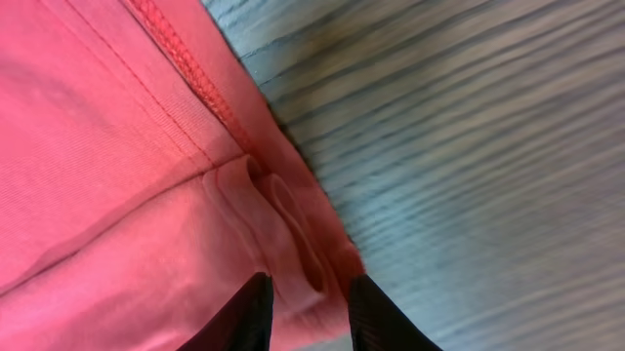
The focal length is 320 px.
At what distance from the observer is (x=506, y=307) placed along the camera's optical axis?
15.9cm

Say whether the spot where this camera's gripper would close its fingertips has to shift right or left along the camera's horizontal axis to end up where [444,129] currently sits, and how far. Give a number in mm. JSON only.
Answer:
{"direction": "right", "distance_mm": 50}

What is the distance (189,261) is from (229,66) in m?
0.080

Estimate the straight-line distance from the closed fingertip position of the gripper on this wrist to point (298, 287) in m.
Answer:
0.034

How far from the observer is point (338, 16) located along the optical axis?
100mm

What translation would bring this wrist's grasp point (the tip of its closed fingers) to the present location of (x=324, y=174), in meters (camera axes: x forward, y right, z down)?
(0.029, 0.006, -0.035)

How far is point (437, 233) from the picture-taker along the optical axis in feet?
0.452

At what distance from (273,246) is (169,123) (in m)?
0.059

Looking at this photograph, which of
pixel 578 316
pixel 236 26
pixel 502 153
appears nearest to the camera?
pixel 236 26

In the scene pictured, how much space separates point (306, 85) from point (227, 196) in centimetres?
5.0

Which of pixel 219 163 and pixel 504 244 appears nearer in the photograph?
pixel 219 163

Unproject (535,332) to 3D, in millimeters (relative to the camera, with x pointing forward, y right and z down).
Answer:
(168, 121, 85)

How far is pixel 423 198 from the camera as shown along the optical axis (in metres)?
0.130

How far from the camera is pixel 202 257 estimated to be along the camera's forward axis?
0.423 ft

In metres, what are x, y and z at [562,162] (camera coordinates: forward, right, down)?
(0.125, 0.100, -0.005)

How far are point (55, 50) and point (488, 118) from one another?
0.150m

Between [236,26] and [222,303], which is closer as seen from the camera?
[236,26]

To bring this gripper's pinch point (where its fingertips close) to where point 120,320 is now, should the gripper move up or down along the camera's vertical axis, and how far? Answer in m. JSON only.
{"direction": "down", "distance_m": 0.033}

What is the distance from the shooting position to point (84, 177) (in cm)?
12.0

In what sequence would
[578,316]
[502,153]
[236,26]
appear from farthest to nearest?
1. [578,316]
2. [502,153]
3. [236,26]

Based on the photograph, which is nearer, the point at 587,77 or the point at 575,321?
the point at 587,77

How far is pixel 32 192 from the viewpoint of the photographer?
12.3cm

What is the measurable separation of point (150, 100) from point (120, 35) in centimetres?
2.2

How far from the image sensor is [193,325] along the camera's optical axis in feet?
0.465

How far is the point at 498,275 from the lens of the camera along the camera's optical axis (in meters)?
0.150

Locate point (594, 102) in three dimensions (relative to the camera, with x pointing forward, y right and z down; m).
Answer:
(0.115, 0.104, -0.026)

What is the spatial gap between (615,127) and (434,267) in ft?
0.291
